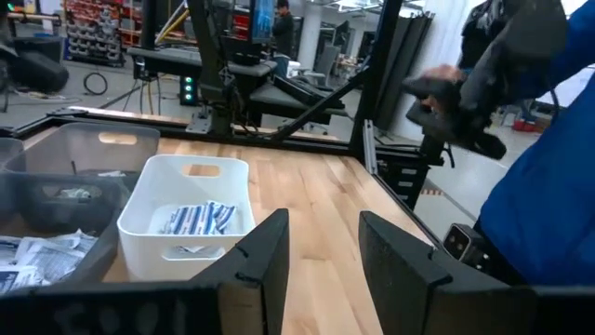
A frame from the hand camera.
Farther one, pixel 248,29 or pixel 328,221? pixel 248,29
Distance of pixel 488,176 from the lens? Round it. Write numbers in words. two hundred eighty-three centimetres
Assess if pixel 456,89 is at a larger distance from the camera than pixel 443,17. no
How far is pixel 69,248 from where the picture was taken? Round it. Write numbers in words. twenty-nine centimetres
